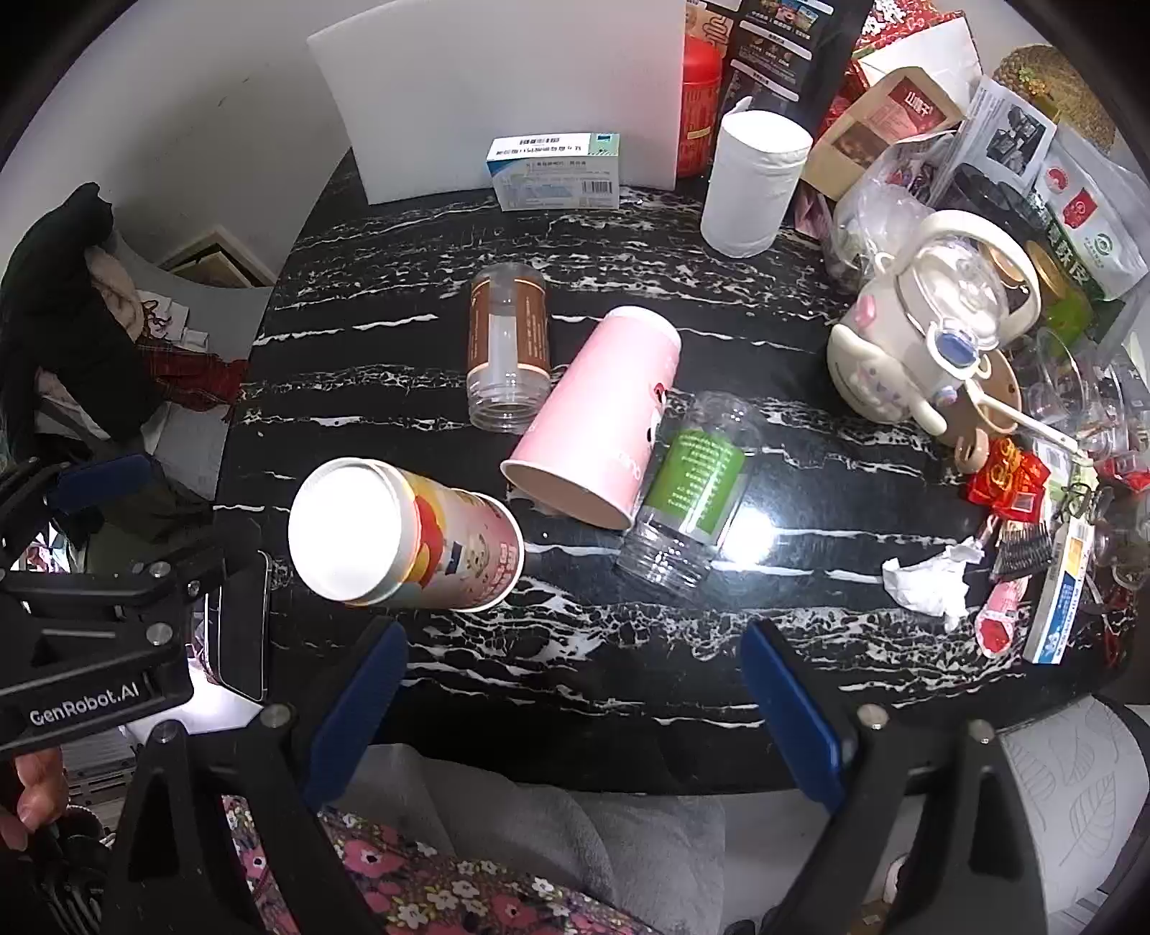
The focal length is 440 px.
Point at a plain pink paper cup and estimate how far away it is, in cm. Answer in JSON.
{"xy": [581, 459], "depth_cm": 23.9}
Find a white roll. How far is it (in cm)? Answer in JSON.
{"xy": [760, 150], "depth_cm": 22.0}
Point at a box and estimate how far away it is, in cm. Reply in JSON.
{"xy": [548, 170], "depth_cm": 32.0}
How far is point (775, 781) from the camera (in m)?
0.267
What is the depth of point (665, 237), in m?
0.357
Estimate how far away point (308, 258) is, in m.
0.402
